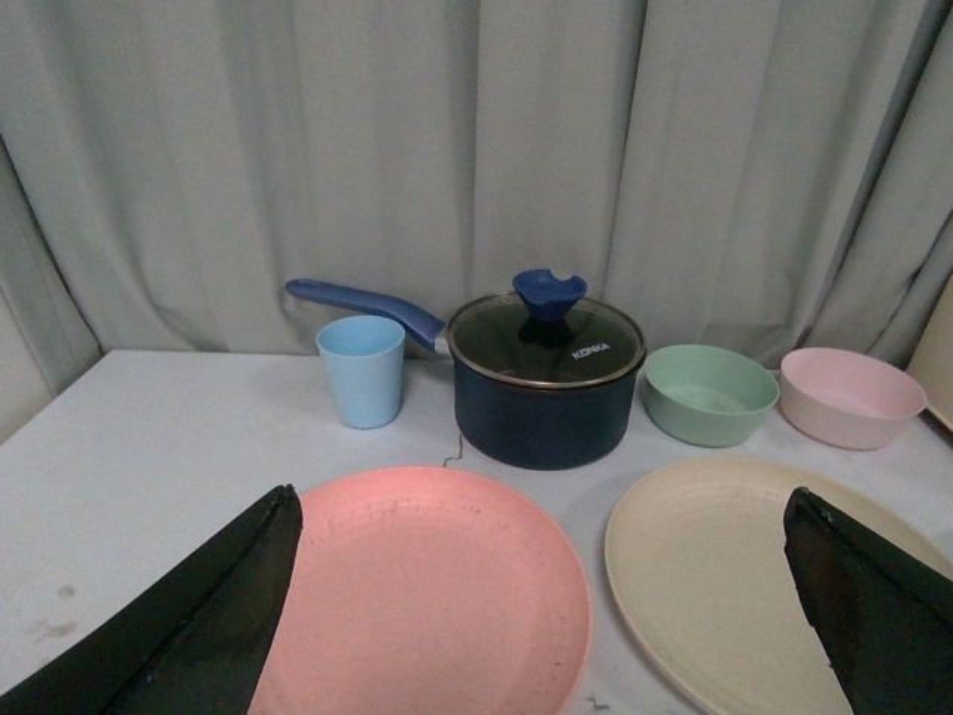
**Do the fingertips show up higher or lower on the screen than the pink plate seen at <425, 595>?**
In the image, the fingertips appear higher than the pink plate seen at <425, 595>.

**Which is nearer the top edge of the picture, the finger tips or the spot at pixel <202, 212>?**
The spot at pixel <202, 212> is nearer the top of the picture than the finger tips.

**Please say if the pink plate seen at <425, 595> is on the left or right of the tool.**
Horizontally, the pink plate seen at <425, 595> is offset from the gripper to the left.

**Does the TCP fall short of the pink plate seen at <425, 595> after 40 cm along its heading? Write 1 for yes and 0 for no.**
0

